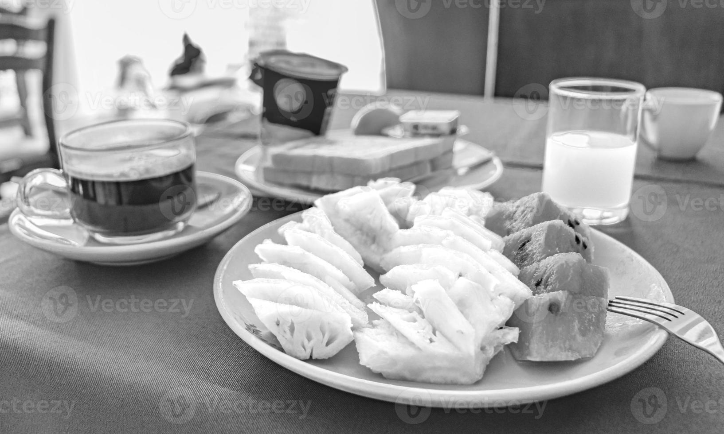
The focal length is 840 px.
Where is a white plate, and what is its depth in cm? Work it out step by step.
Pixel: (499, 369)
Endpoints: (232, 329), (663, 343)
Apparent size = √((663 - 232)² + (343 - 329)²) = 431 px
Actual size ≈ 22.7 cm
Distance = focal length · actual size / apparent size = 840 · 22.7 / 431 = 44.2 cm
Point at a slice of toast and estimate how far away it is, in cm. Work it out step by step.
Pixel: (357, 153)
Endpoints: (271, 157), (451, 149)
Apparent size = √((451 - 271)² + (157 - 149)²) = 180 px
Actual size ≈ 15.1 cm
Distance = focal length · actual size / apparent size = 840 · 15.1 / 180 = 70.5 cm
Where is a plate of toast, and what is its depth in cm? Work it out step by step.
Pixel: (365, 165)
Endpoints: (234, 169), (499, 160)
Apparent size = √((499 - 234)² + (169 - 160)²) = 265 px
Actual size ≈ 22.3 cm
Distance = focal length · actual size / apparent size = 840 · 22.3 / 265 = 70.7 cm
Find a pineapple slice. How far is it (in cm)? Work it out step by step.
Pixel: (317, 285)
Endpoints: (250, 265), (366, 314)
Apparent size = √((366 - 250)² + (314 - 265)²) = 126 px
Actual size ≈ 7.1 cm
Distance = focal length · actual size / apparent size = 840 · 7.1 / 126 = 47.3 cm
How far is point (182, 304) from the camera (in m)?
0.526
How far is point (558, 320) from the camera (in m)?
0.449
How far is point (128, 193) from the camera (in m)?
0.568
